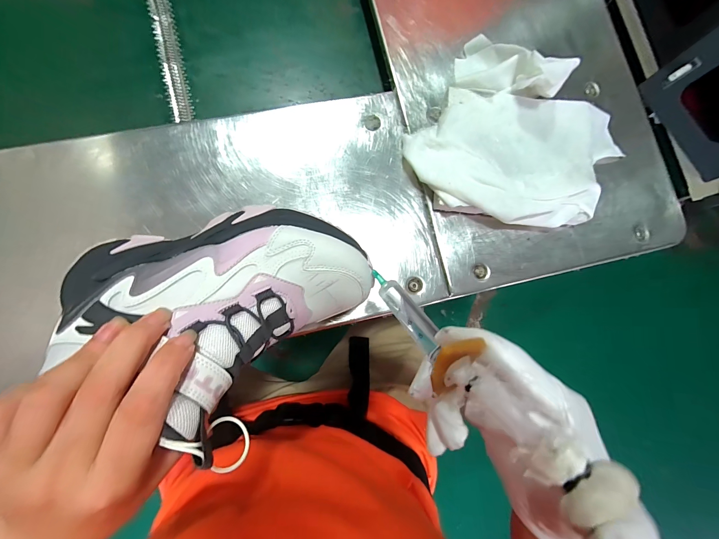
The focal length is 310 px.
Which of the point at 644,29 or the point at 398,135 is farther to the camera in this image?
the point at 644,29

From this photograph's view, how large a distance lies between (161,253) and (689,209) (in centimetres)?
172.1

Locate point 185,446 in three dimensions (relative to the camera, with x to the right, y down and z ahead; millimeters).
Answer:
(-94, 95, 166)

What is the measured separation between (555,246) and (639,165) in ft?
0.487

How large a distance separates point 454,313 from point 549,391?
0.965 m

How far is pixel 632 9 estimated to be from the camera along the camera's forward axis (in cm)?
120.2

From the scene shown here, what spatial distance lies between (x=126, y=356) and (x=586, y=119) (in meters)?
0.456

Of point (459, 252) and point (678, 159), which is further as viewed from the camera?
point (678, 159)

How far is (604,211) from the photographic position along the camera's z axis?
0.345 meters

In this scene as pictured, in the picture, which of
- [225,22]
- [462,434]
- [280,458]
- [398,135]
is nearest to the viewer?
[462,434]

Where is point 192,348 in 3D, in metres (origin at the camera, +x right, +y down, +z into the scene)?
(-0.096, 0.046, 0.179)

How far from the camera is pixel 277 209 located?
23.5 centimetres

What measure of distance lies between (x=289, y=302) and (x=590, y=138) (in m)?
0.365

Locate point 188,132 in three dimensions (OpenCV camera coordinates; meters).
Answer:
(-0.173, -0.139, 0.312)

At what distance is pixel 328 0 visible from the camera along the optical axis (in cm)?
39.9

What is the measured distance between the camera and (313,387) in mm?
462

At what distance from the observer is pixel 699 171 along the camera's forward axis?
1.109 metres

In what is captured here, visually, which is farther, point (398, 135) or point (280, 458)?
point (398, 135)

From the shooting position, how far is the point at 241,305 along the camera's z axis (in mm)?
206

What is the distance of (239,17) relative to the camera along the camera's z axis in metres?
0.376

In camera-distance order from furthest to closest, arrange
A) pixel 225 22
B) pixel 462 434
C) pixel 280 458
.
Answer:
pixel 225 22
pixel 280 458
pixel 462 434

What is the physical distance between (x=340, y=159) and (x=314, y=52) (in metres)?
0.164

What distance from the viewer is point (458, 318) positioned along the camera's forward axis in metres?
1.106
